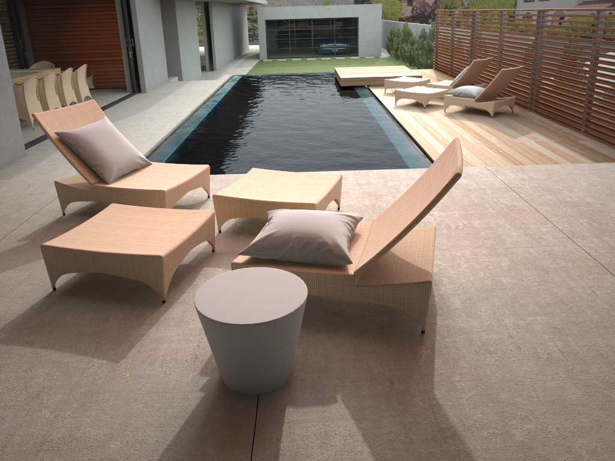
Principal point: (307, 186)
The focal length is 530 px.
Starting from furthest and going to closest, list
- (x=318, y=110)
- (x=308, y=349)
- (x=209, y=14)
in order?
1. (x=209, y=14)
2. (x=318, y=110)
3. (x=308, y=349)

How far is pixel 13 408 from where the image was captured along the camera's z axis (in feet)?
7.13

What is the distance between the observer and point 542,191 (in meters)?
4.52

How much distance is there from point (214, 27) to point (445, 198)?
2137cm

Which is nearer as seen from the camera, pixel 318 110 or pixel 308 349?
pixel 308 349

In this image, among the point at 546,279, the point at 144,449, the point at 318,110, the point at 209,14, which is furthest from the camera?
the point at 209,14

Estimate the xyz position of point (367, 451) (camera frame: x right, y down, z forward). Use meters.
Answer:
(0.22, 0.96, 1.91)

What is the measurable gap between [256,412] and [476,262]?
70.0 inches

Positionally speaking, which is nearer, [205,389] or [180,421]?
[180,421]

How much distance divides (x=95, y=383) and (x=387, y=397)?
1.25 metres

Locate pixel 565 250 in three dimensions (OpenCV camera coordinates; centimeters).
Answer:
(167, 41, 343)

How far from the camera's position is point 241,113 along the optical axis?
1019 cm

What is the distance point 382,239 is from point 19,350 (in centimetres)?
185

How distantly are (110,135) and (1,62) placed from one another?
11.9 feet

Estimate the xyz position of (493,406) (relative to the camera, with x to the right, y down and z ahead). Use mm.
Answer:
(739, 875, 2109)

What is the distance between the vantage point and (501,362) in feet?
7.76

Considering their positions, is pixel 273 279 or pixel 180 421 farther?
pixel 273 279

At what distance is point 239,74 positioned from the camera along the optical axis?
2238cm

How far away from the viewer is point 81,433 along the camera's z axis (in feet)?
6.67

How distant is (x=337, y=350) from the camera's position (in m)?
2.48

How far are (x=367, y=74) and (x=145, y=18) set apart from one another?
18.9 ft

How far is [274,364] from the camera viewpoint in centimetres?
215

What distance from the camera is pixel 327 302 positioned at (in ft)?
9.51
